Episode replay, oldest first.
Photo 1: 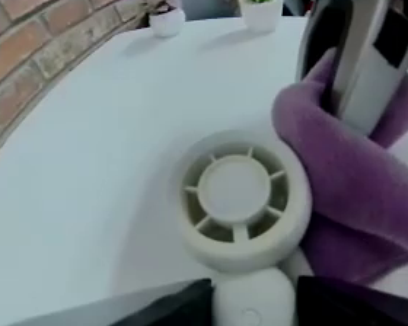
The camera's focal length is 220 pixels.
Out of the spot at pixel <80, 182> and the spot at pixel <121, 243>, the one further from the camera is the spot at pixel <80, 182>.
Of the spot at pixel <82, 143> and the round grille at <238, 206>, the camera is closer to the round grille at <238, 206>.
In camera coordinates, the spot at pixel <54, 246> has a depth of 16.3 centimetres.
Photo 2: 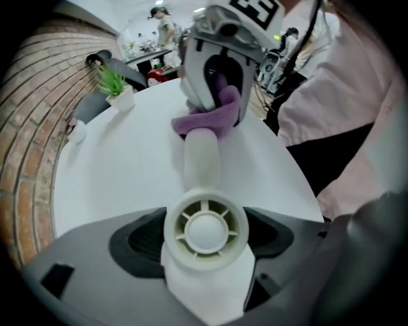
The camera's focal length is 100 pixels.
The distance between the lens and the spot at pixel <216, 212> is 8.6 centimetres.
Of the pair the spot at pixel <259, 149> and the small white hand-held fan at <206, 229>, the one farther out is the spot at pixel <259, 149>.
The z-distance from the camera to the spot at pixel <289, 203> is 10.8 centimetres.
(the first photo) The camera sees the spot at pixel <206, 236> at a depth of 8.8 centimetres.
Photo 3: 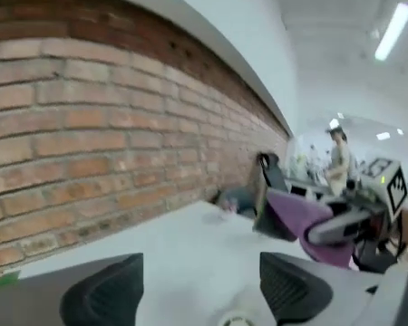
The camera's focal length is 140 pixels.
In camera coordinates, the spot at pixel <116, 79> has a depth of 32.1 centimetres.
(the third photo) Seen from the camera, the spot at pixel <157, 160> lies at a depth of 45.9 centimetres.
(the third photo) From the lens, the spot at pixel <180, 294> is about 18.7 centimetres away.
